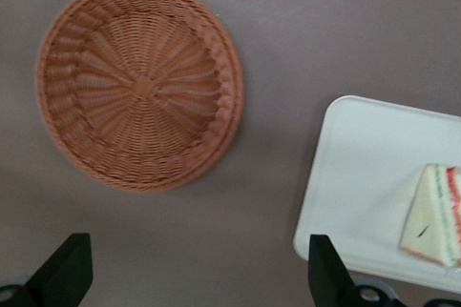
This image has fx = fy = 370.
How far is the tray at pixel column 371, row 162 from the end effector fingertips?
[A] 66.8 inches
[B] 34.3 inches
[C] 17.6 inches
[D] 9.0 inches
C
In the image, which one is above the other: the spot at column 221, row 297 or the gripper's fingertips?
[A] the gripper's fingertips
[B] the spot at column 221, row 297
A
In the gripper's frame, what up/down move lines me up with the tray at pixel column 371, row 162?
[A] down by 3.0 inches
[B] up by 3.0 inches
A
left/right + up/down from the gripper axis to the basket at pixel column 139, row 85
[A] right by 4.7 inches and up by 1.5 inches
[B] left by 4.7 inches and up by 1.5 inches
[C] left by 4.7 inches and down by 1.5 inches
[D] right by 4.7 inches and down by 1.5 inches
B
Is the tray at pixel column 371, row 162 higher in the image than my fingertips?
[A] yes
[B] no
A
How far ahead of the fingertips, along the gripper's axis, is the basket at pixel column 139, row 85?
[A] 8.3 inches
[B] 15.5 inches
B
